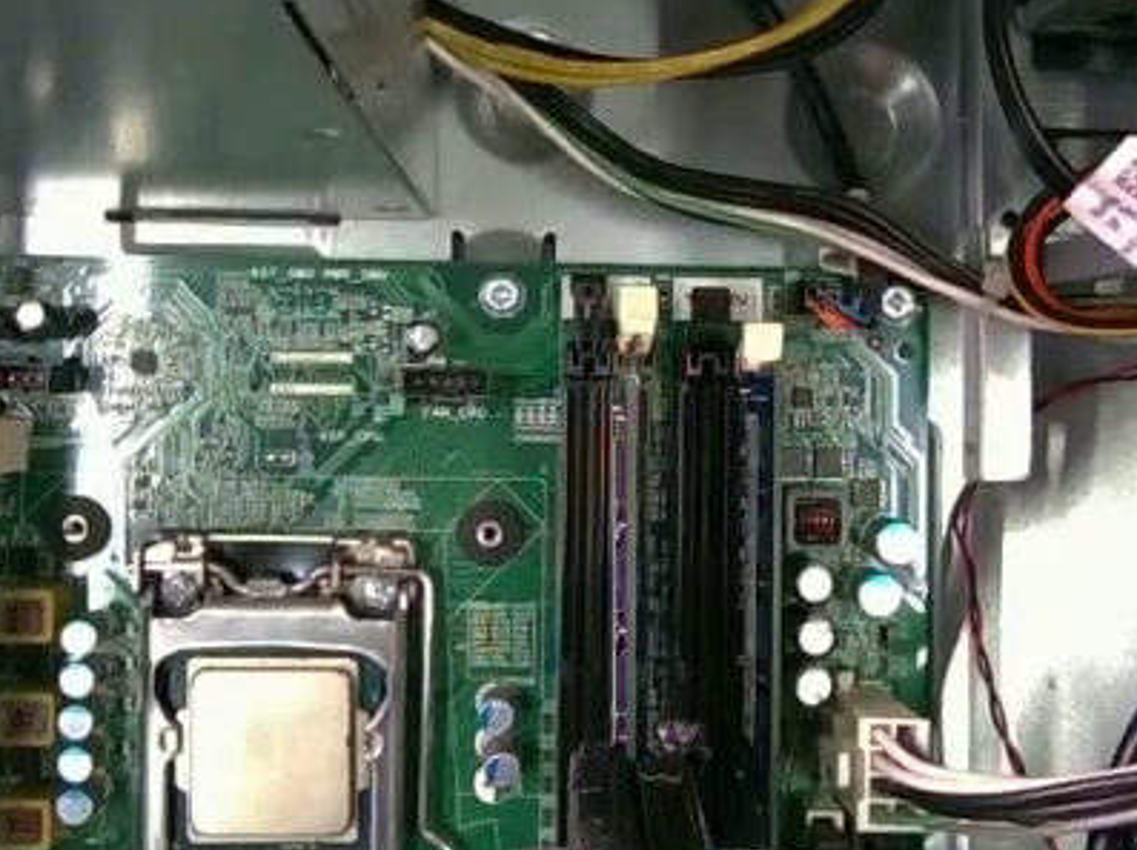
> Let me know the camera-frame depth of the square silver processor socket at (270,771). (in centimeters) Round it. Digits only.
20
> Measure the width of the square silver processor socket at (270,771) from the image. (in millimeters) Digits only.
31
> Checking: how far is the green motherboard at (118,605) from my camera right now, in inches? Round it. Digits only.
8
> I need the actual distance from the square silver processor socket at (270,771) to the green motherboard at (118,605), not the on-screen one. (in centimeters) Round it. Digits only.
4
